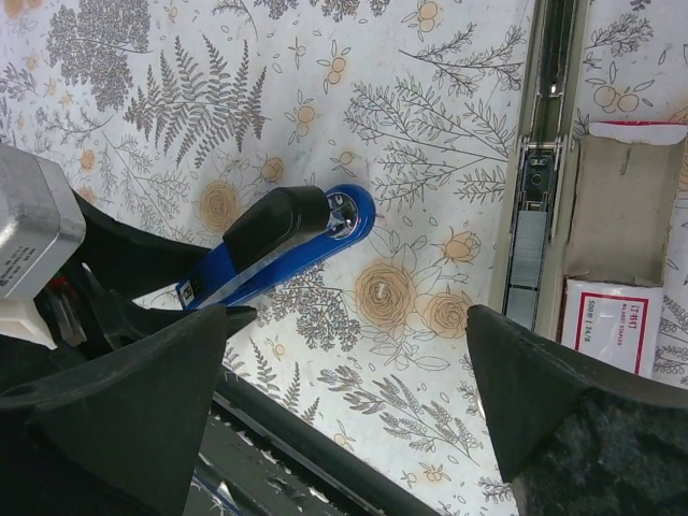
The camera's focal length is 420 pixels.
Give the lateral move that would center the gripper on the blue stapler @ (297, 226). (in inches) 1.0 to the left
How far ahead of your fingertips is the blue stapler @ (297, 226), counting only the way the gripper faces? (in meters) 0.066
